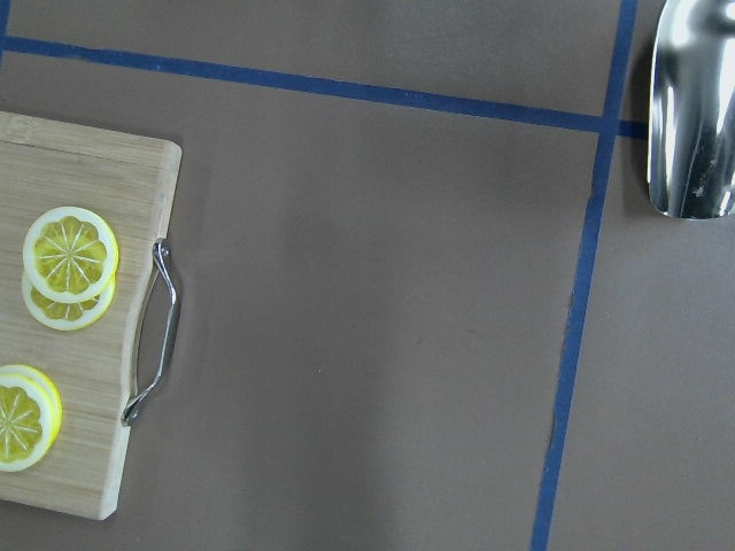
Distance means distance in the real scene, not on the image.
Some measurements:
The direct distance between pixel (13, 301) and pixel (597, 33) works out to 409 mm.
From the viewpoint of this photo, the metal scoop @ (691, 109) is 312 mm away.
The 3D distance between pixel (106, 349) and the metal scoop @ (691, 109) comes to 386 mm.
